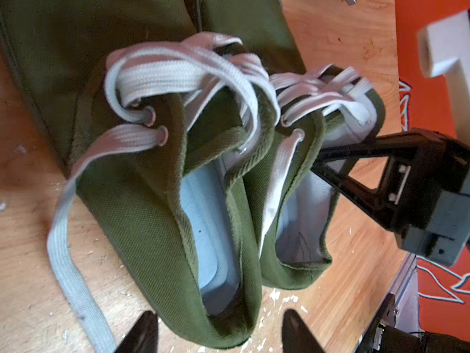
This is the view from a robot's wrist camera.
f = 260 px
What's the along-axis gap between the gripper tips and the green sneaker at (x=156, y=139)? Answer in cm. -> Around 4 cm.
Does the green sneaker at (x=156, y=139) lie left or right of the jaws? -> Left.
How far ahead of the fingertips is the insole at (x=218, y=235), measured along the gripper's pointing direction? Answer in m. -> Around 0.09 m.
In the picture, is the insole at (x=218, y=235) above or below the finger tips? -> Above.
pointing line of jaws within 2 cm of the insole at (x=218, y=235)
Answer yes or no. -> No.
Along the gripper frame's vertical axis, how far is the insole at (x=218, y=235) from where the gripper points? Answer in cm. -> Down 3 cm.
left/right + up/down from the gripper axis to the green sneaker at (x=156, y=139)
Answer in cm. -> Left 3 cm and up 5 cm.
